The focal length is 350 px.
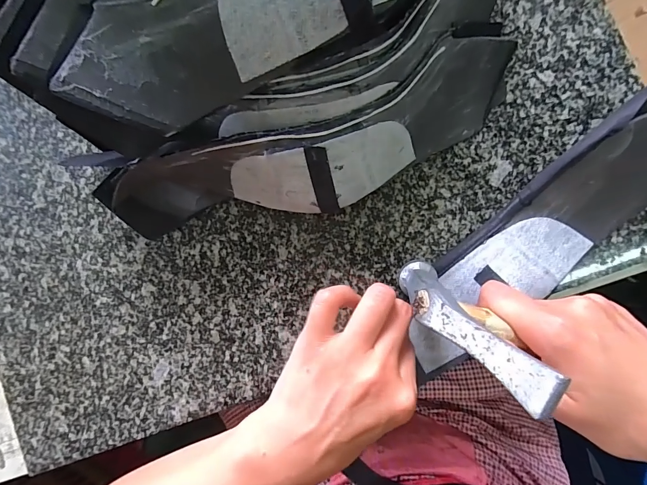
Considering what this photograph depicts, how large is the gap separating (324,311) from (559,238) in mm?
194

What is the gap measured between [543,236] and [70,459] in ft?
1.467

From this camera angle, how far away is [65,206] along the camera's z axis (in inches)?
12.70

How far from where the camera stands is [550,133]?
27.7 centimetres

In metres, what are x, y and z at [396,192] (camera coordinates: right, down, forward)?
(0.061, -0.041, 0.289)

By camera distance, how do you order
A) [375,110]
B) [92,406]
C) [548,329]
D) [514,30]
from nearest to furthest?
[548,329] → [375,110] → [514,30] → [92,406]

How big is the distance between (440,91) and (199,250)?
23.4cm

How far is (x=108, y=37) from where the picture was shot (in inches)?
7.56

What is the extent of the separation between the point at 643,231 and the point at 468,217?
12.8cm

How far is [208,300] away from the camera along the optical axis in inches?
12.02

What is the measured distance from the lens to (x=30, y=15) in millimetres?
181

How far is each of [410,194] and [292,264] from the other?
4.49 inches

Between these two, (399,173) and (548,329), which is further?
(399,173)

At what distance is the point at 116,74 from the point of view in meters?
0.199

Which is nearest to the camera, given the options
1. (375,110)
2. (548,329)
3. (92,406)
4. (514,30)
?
(548,329)

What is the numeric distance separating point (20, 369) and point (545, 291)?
457mm

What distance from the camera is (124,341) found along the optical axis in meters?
0.313

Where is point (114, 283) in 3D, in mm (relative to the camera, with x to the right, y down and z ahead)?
(-189, 37, 315)

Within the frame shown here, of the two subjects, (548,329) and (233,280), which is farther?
(233,280)

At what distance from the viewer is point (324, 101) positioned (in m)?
0.218

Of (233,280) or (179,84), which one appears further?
(233,280)

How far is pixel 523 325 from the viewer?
0.202 meters

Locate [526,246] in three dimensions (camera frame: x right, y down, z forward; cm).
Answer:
(15.3, 0.3, 26.4)
